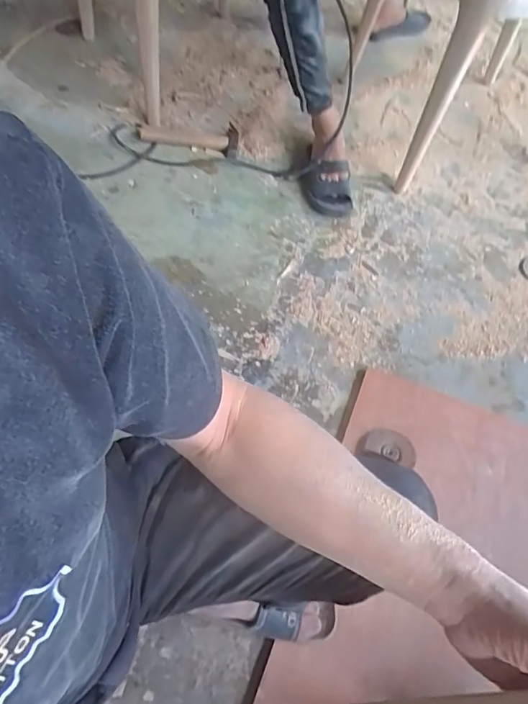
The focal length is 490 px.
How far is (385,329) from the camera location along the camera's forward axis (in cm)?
107.9

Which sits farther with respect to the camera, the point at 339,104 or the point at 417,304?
the point at 339,104

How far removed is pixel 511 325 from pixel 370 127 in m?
0.81

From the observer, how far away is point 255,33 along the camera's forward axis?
1.65 m

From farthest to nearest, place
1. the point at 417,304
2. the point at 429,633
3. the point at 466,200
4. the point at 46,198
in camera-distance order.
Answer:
1. the point at 466,200
2. the point at 417,304
3. the point at 429,633
4. the point at 46,198

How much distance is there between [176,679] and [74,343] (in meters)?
0.71

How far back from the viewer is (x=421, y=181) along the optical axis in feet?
4.38

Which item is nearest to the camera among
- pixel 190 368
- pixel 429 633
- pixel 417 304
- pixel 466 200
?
pixel 190 368

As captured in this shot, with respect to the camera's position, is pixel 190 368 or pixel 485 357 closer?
pixel 190 368

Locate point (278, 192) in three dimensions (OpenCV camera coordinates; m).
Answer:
(0.039, -0.422, 1.295)

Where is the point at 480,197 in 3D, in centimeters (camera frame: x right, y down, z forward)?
(58.7, -41.9, 132.6)

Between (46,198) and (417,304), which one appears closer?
(46,198)

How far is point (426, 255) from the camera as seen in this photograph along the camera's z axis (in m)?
1.20

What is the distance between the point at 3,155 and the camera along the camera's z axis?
0.627ft

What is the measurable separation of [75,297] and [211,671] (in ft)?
2.39

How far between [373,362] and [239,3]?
1.80 metres

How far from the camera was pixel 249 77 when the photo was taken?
1.59 meters

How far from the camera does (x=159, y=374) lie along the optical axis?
0.29 metres

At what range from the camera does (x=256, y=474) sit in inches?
14.68

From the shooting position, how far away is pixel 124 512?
0.46 m

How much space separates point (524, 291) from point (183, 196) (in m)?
0.87

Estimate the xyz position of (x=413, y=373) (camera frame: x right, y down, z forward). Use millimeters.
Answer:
(316, 45, 1029)

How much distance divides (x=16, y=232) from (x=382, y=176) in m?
1.29
